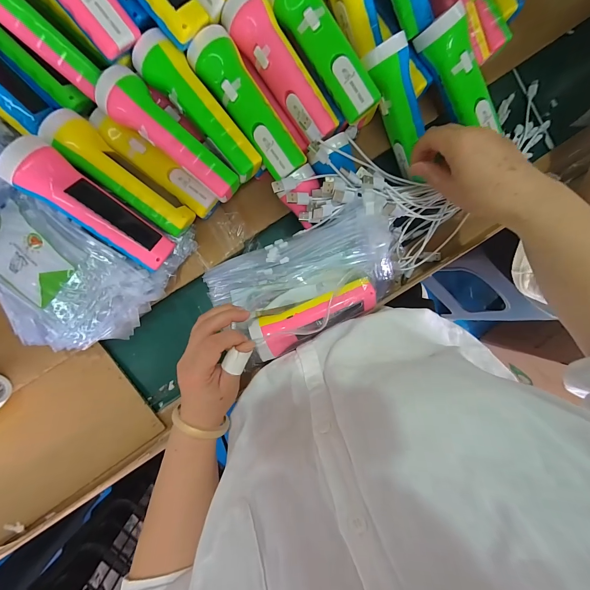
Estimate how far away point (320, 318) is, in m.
0.336
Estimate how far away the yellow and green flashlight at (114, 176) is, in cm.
32.5
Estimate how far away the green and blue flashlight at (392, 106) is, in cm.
35.1
